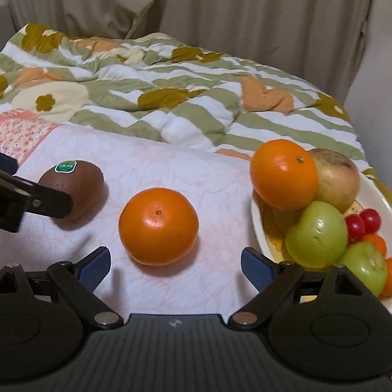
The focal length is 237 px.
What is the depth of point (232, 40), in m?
1.07
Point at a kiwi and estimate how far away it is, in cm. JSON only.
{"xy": [73, 185], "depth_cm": 18.1}
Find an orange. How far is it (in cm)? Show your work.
Location: (158, 226)
Edges: (125, 249), (191, 204)
Size in pixels = √((191 − 125)² + (249 − 204)²) = 80 px
Physical size ≈ 5.7 cm
Distance from the camera = focal length × physical size ÷ size in pixels = 237 × 5.7 ÷ 80 = 16.9 cm
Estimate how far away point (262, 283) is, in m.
0.10
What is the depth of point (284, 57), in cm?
104.8
